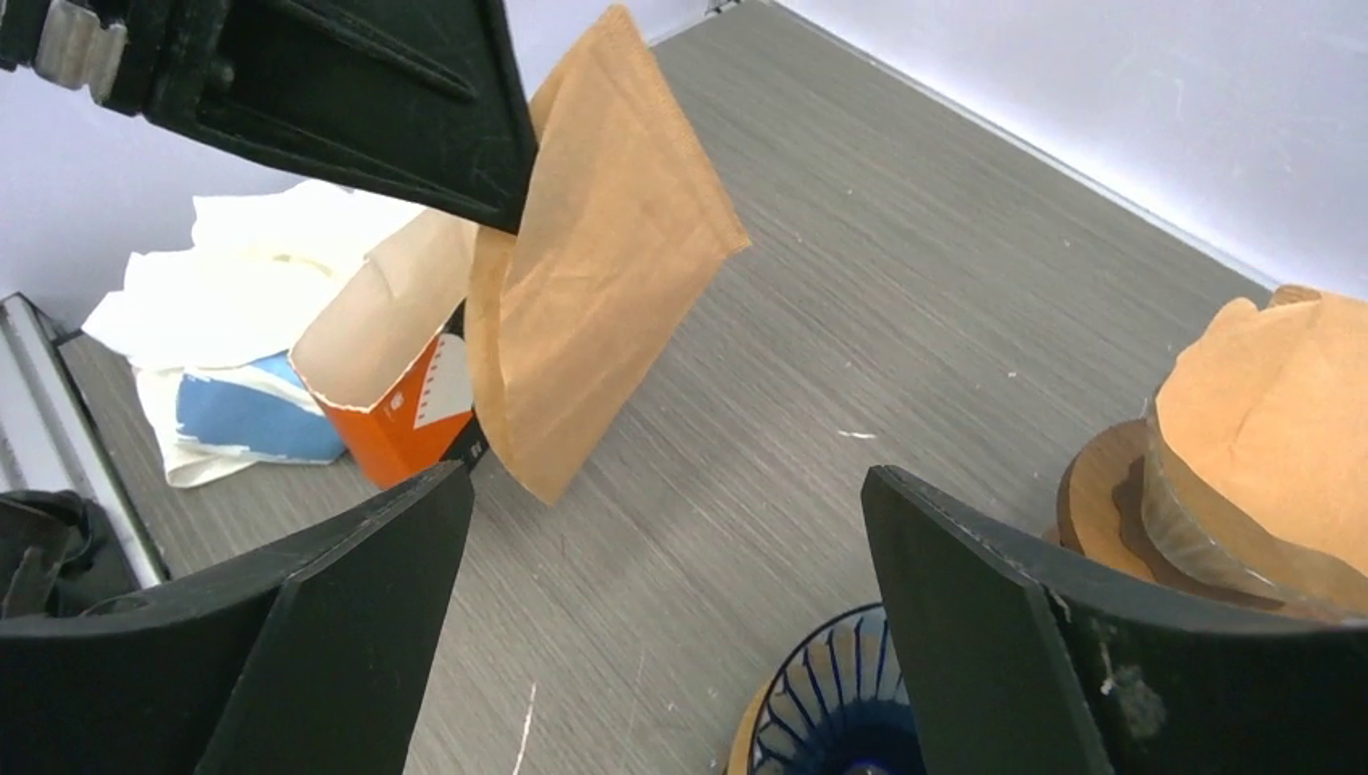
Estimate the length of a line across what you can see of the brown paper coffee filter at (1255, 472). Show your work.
True size ≈ 8.9 cm
Edge pixels: (1255, 307), (1255, 593)
Size in pixels = 593 − 307 = 286 px
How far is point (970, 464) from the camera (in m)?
0.44
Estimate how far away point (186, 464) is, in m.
0.43
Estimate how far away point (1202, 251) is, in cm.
54.0
